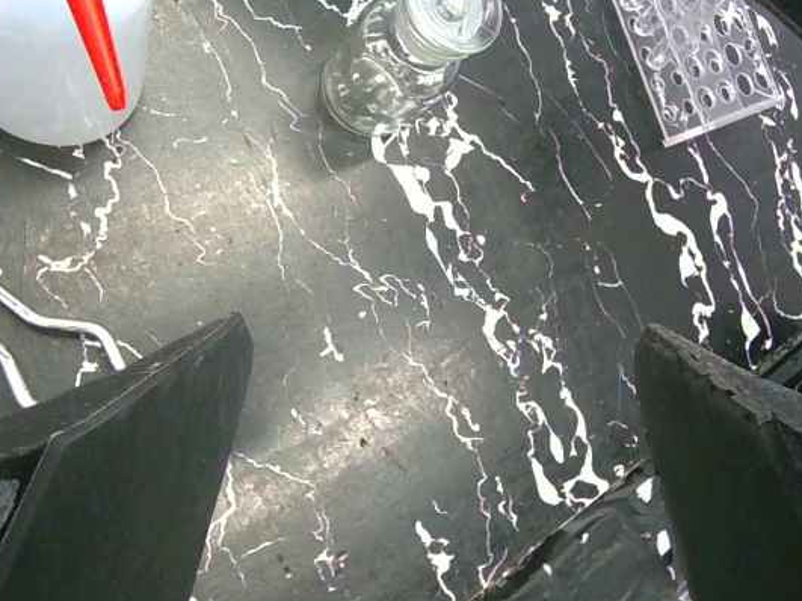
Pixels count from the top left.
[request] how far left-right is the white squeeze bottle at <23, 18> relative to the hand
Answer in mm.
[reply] 101 mm left.
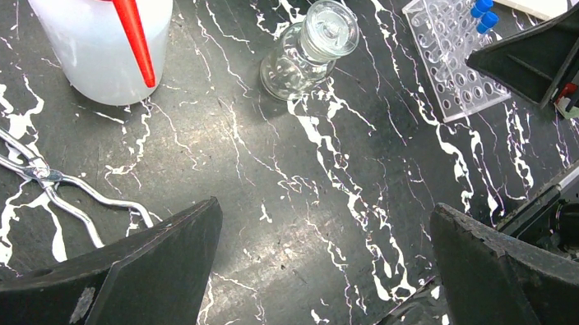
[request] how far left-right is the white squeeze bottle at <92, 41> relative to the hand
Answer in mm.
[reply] 104 mm left.
